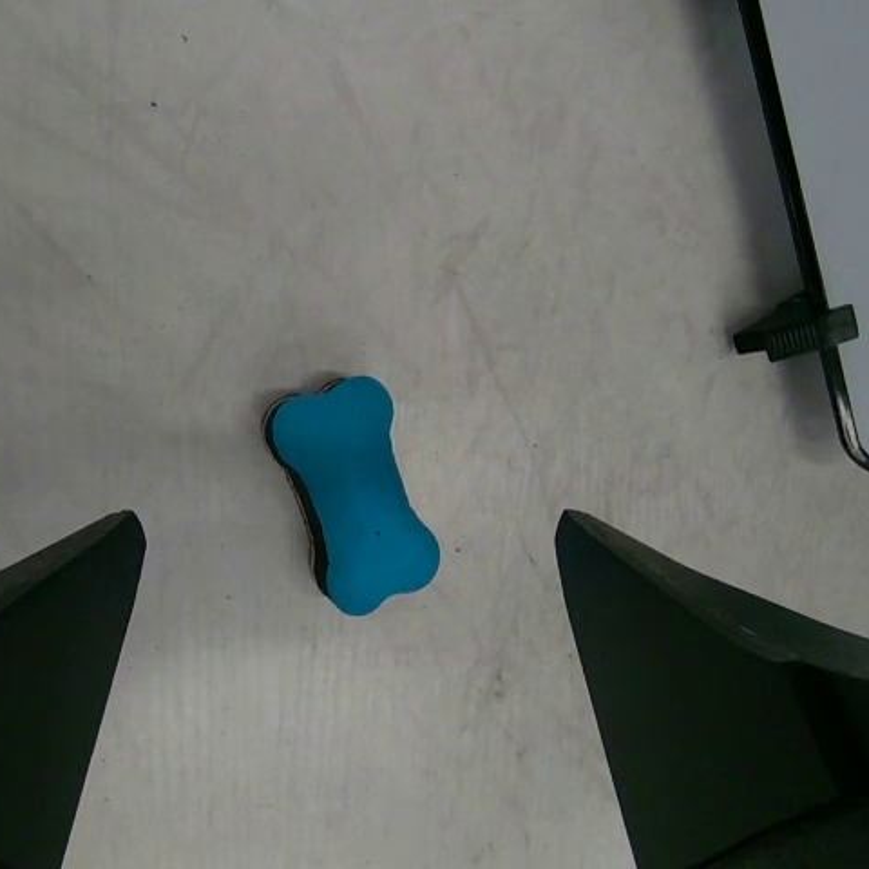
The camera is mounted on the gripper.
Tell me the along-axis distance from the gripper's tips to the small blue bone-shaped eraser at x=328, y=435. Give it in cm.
5.8 centimetres

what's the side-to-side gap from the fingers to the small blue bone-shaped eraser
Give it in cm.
0.6 centimetres left

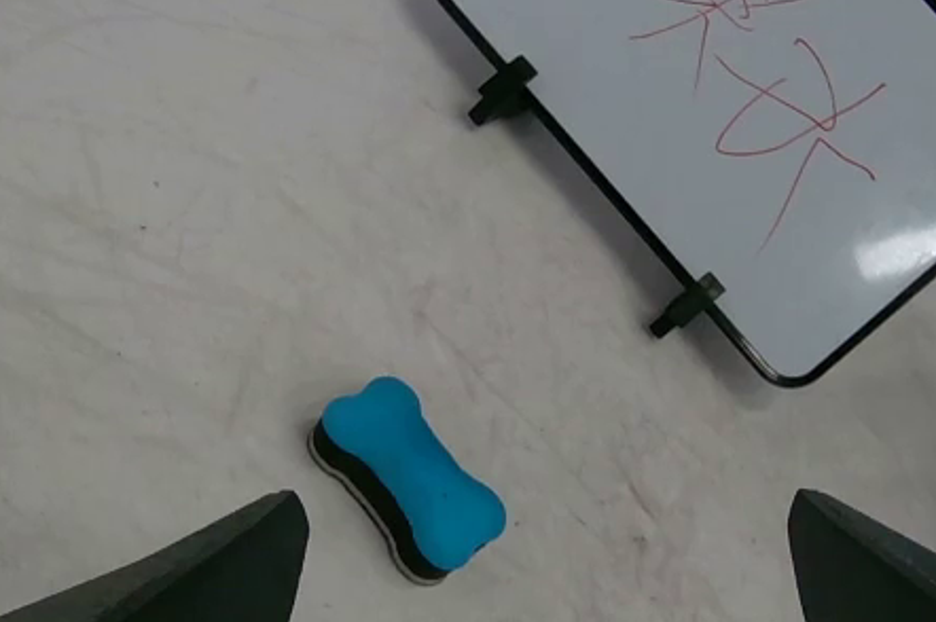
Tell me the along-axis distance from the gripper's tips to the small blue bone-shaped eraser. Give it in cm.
9.2 centimetres

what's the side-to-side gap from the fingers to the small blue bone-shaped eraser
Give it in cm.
6.0 centimetres left

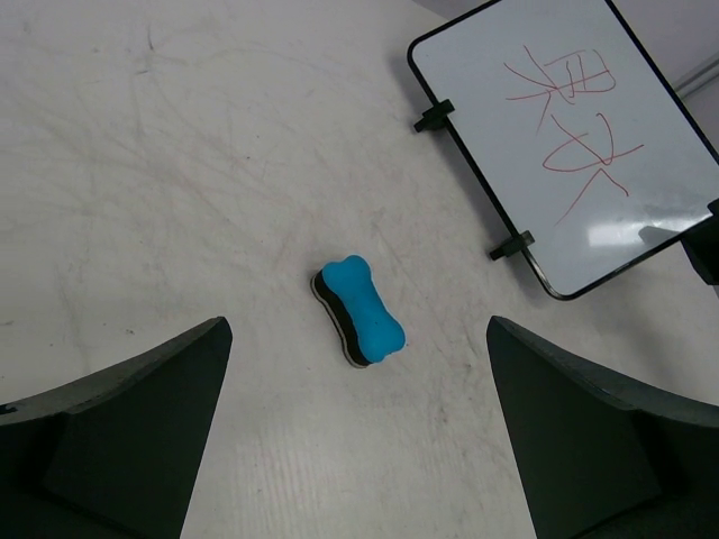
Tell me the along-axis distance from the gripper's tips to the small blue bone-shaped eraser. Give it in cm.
6.8 centimetres

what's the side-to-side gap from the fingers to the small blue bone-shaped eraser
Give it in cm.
0.9 centimetres right

